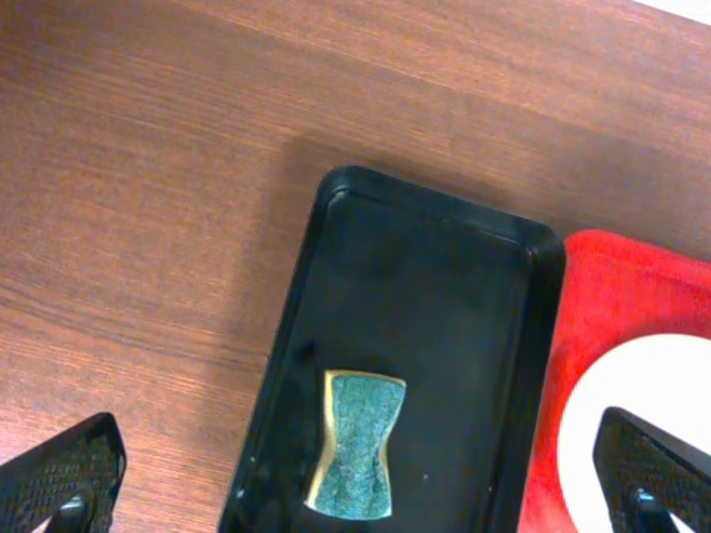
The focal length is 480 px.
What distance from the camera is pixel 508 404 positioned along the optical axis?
1.164 ft

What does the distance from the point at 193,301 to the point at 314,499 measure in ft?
0.524

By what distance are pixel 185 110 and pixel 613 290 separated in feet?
1.221

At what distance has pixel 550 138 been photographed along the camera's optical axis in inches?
16.21

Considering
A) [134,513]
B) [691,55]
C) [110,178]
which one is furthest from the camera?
[691,55]

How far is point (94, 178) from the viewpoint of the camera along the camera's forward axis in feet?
1.169

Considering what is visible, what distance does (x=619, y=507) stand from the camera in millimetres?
87

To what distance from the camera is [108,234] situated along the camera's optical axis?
1.149 ft

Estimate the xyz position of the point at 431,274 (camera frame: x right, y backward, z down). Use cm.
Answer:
(5.9, -37.1, 0.6)

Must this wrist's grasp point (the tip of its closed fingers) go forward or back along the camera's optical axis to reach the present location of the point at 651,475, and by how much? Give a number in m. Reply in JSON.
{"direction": "back", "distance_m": 0.018}

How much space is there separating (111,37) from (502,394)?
411mm

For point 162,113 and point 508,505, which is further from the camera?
point 162,113

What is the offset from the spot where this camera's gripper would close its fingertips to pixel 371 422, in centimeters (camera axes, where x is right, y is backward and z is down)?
(1.0, -22.3, 7.0)

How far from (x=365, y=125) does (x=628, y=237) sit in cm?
24.3

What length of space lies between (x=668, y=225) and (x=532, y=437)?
23.2 cm

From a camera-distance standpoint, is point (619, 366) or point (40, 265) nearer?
point (40, 265)

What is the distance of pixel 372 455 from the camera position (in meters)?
0.314

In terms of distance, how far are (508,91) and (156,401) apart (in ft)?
1.232

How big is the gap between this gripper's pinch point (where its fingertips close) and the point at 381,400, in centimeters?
23.5

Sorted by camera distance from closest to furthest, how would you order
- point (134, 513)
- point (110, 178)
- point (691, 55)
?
point (134, 513) < point (110, 178) < point (691, 55)

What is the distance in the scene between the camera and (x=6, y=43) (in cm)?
36.8

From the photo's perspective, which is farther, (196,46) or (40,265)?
(196,46)

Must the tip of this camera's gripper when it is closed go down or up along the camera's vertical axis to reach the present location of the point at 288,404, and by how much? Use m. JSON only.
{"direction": "down", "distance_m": 0.064}

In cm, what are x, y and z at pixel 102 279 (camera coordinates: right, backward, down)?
(-18.0, -34.4, 0.9)

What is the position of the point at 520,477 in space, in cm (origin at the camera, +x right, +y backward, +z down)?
(11.2, -32.2, 14.3)

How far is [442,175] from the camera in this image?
1.287ft

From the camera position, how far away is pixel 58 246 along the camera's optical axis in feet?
1.129
